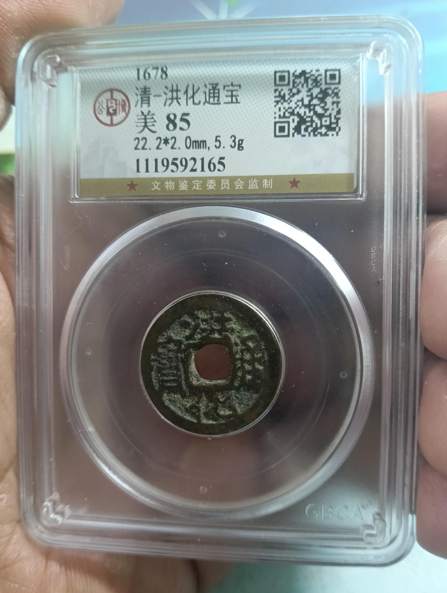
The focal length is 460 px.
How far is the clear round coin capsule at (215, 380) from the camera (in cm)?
7.4
